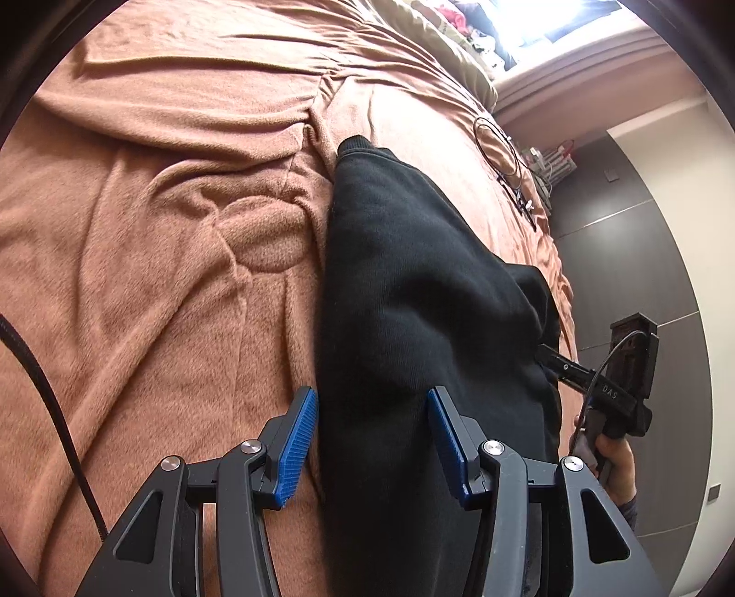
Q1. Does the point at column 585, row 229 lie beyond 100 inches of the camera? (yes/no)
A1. No.

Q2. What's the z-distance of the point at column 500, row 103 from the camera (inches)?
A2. 42.1 inches.

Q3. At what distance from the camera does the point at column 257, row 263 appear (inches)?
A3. 4.9 inches.

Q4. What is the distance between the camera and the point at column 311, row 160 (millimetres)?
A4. 166 millimetres.

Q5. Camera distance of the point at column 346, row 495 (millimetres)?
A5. 99 millimetres.

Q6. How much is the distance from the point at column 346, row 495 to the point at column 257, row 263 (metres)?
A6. 0.110 metres.

